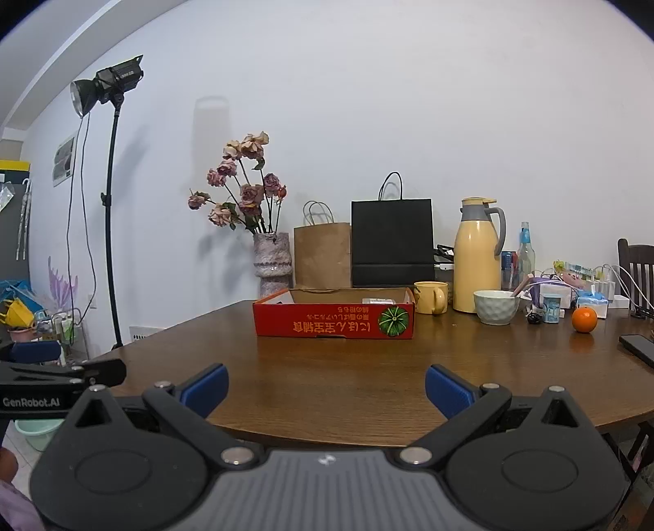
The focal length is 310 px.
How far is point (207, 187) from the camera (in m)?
1.139
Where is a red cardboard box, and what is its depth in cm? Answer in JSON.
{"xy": [291, 312], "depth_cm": 60.1}
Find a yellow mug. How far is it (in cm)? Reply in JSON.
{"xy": [430, 293], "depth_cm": 75.9}
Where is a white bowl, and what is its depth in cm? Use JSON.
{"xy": [496, 306], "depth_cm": 59.7}
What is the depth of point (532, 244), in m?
0.876
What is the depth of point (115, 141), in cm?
124.5
